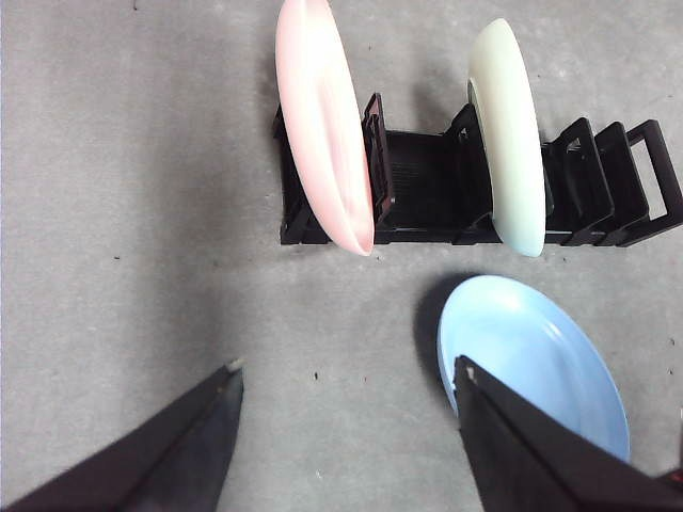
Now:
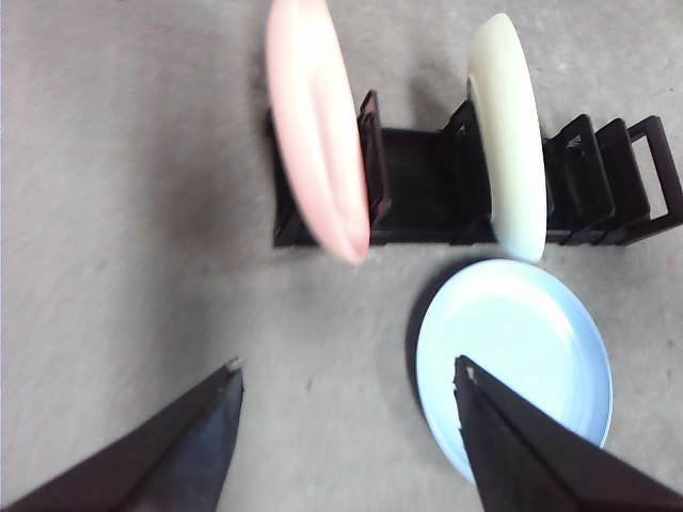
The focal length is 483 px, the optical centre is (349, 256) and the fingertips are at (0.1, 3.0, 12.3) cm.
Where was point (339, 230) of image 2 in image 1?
[346, 227]
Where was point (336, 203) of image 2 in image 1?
[343, 201]
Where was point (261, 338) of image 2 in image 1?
[270, 330]
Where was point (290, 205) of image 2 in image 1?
[297, 203]
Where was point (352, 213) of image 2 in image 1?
[358, 211]
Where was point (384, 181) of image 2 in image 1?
[388, 180]
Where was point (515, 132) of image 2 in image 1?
[515, 135]
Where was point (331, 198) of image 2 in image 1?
[338, 196]
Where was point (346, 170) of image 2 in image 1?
[352, 170]
